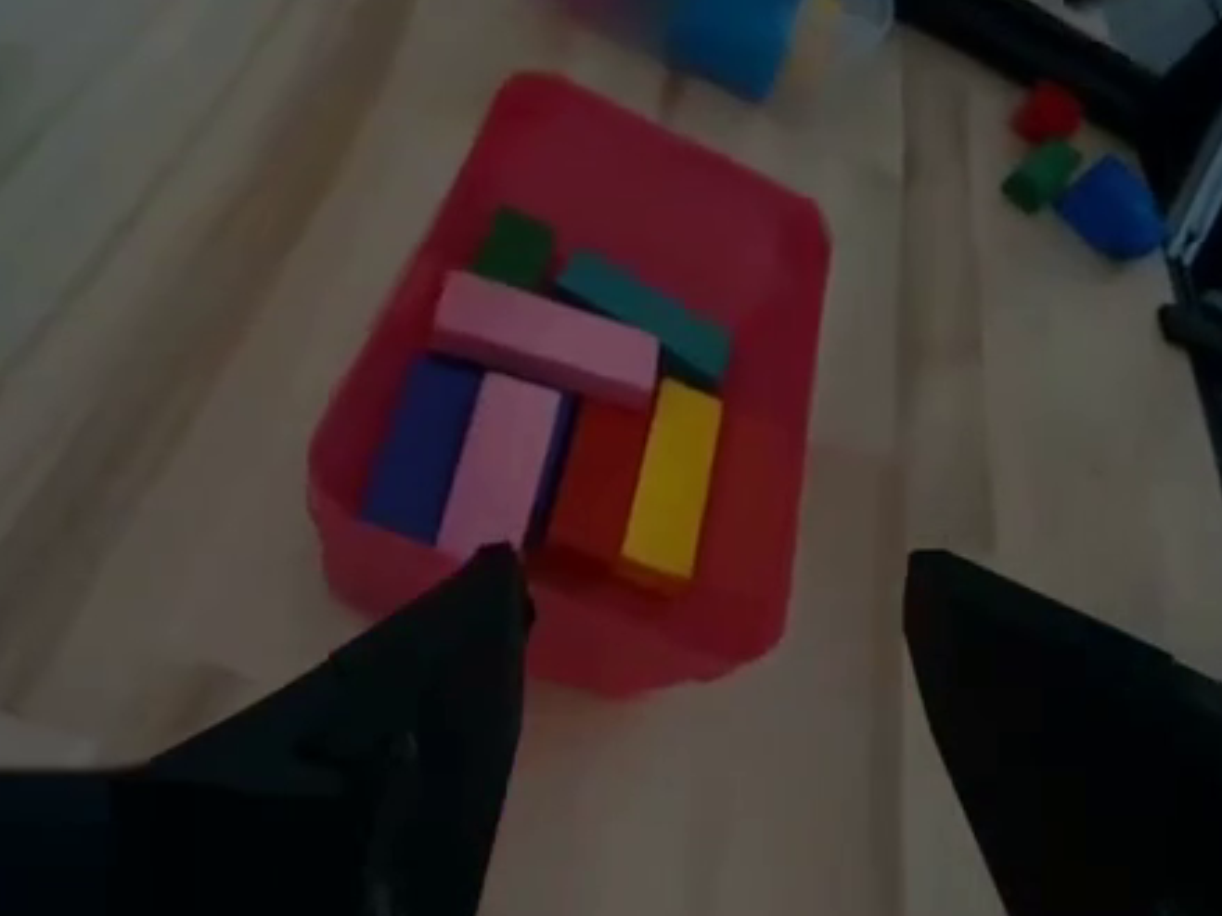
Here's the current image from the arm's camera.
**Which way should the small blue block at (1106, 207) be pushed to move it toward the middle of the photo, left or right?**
left

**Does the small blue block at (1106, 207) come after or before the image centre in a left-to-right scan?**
after

